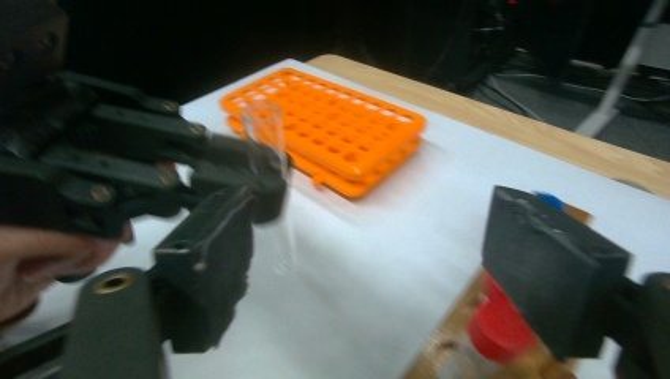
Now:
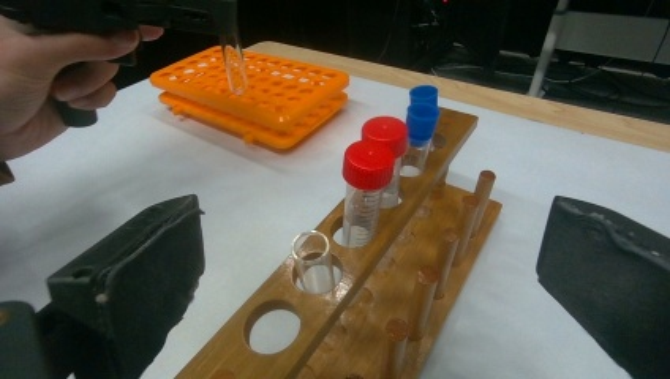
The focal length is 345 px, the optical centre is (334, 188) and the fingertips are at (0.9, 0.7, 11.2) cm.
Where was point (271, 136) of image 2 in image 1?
[341, 182]
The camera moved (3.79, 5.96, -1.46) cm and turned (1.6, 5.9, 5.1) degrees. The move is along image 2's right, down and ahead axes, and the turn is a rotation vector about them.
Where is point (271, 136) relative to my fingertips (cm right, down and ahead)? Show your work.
In image 1: (341, 182)
Lens distortion: small
Corrected for the turn = (341, 182) rotated by (-1.6, -5.9, -5.1) degrees = (305, 193)
Disparity in y = 193 - 136 = 57 px
Pixels from centre = 193 - 188 = 5 px
Depth = (focal length * move down - pixels from centre * move ahead) / disparity = (345 * 5.96 - 5 * (-1.46)) / 57 = (2056.2 - (-7.3)) / 57 = 2063.5 / 57 = 36.2 cm
Right of the camera = (x - centre x) * depth / focal length = (271 - 334) * 36.2 / 345 = -6.6 cm
Down from the camera = (y - centre y) * depth / focal length = (136 - 188) * 36.2 / 345 = -5.5 cm
From the fingertips = (right, down, depth) - fingertips = (-6.6, -5.5, 36.2) - (0.9, 0.7, 11.2) = (-7.5, -6.2, 25.0) cm
Is that point where the fingertips would close? no
